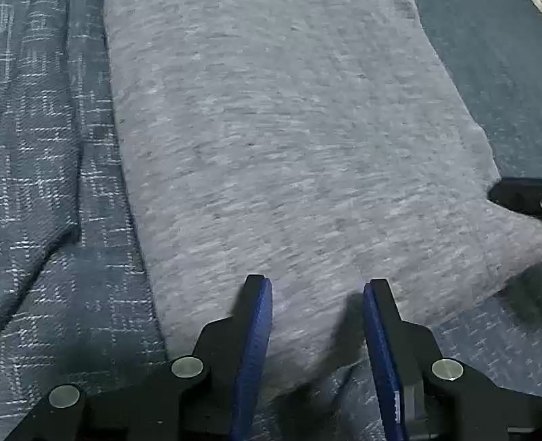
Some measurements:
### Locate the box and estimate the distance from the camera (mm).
I can't see the box here.

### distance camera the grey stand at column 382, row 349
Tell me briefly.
No grey stand in view, so I can't say.

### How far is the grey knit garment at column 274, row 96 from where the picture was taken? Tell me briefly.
178 millimeters, roughly.

